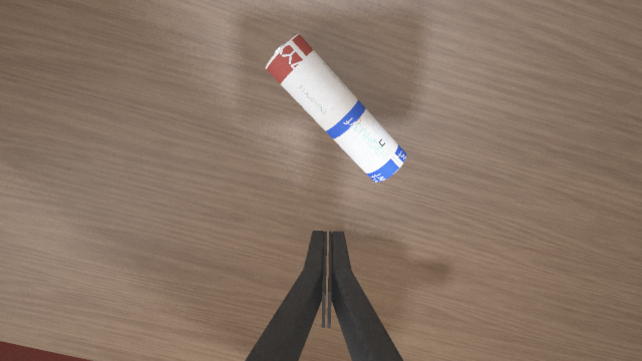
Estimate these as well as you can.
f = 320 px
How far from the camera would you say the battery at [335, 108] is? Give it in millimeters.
121 mm.
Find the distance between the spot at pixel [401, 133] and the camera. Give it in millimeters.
143 mm.
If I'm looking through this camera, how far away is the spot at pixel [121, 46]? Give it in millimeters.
133 mm.
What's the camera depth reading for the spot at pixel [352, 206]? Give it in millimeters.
156 mm.
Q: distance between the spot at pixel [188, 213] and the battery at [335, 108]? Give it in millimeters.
93 mm.
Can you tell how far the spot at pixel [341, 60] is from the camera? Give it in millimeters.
132 mm.
